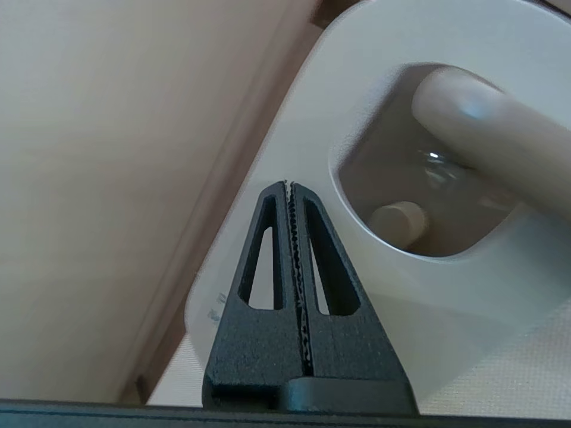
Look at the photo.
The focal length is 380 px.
[request] What distance is the surface at (x=41, y=186) from the camera at? Report lengths in inches. Tell me briefly.
[reply] About 19.7 inches.
[request] how far is it the surface at (x=41, y=186) to the surface at (x=134, y=75)
Report lengths in inches. Tell me briefly.
[reply] Somewhere around 8.0 inches.
[request] Report the depth value at the surface at (x=58, y=276). Report lengths in inches. Tell me briefly.
[reply] About 23.8 inches.
[request] From where this photo was taken, how far away is the surface at (x=77, y=135)? Report lengths in inches. Tell me briefly.
[reply] The surface at (x=77, y=135) sits about 19.1 inches away.
[request] What depth would a depth sensor at the camera report for the surface at (x=49, y=285)? Report lengths in inches. Tell me briefly.
[reply] Its depth is about 23.8 inches.
